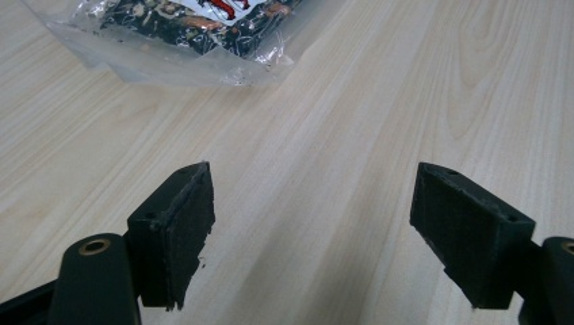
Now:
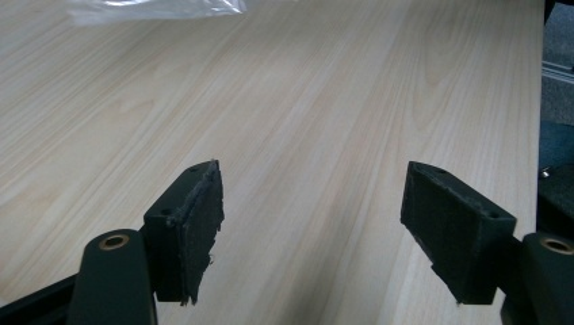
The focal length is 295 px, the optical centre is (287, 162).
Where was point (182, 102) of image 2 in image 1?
[187, 107]
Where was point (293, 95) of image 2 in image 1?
[309, 99]
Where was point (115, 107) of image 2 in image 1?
[116, 113]
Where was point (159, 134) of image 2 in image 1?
[161, 143]
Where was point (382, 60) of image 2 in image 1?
[410, 58]
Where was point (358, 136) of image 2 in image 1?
[384, 145]
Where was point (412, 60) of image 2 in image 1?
[444, 58]
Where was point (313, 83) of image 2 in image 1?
[332, 85]
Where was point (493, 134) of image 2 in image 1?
[546, 144]
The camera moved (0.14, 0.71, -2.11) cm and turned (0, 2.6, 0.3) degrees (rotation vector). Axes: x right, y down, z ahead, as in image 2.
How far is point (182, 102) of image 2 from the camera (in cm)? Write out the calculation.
In image 1: (187, 107)
Lens distortion: small
Corrected for the turn = (187, 107) rotated by (0, -2.6, -0.3) degrees = (172, 107)
Parallax in x = 172 - 182 = -10 px
Pixels from centre = 172 - 287 = -115 px
Depth = (focal length * move right - pixels from centre * move ahead) / parallax = (295 * 0.14 - (-115) * (-2.11)) / (-10) = (41.3 - 242.65) / (-10) = -201.35 / (-10) = 20.1 cm
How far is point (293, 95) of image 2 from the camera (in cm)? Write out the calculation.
In image 1: (309, 99)
Lens distortion: small
Corrected for the turn = (309, 99) rotated by (0, -2.6, -0.3) degrees = (295, 99)
Parallax in y = 99 - 95 = 4 px, too small to triangulate
Depth by eye ~ 20.1 cm
